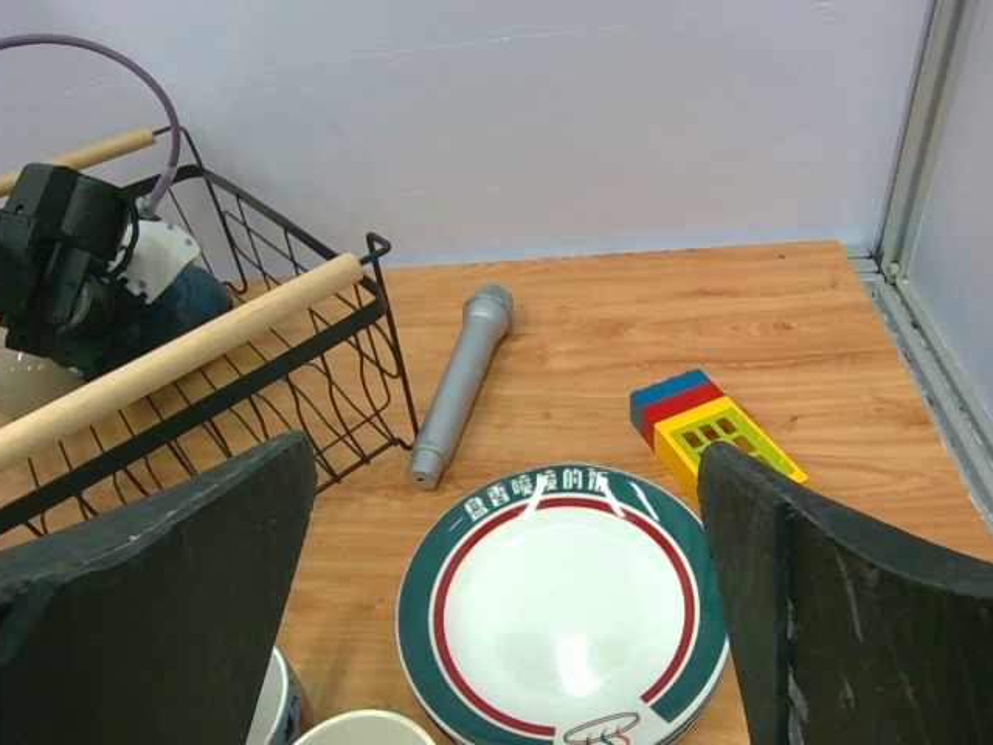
[INFO] the plate seen at (562, 637) camera depth: 15.6 in
[INFO] L/R of the plate seen at (562, 637) w.r.t. gripper: Right
